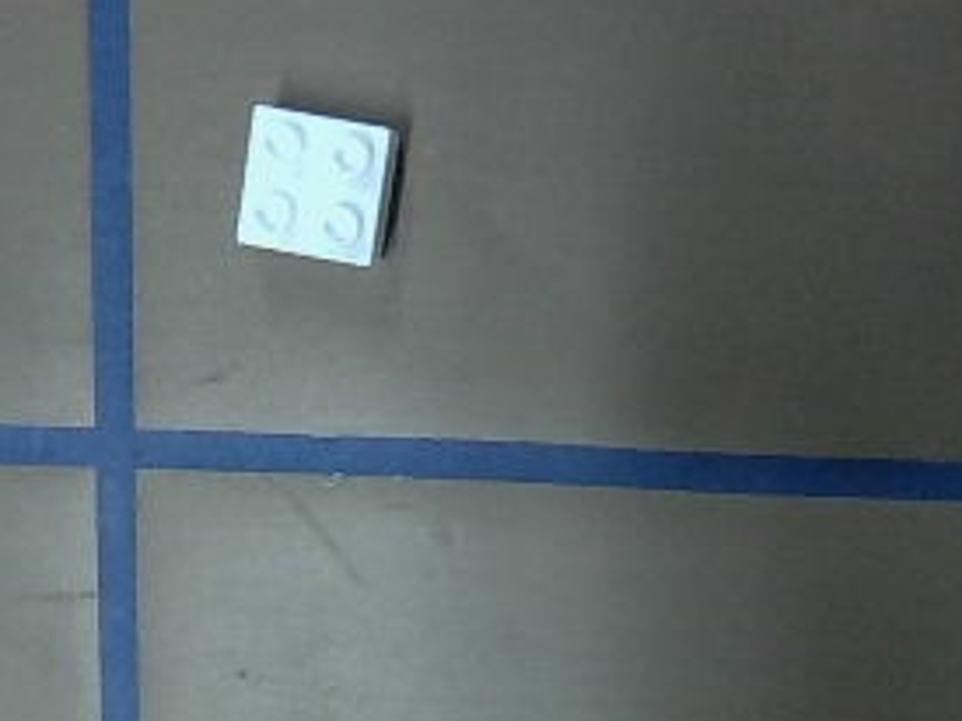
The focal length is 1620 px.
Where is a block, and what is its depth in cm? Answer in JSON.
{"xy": [323, 176], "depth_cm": 36.0}
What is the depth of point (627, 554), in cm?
37.8
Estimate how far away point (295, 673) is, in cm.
38.7
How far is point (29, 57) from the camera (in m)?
0.360
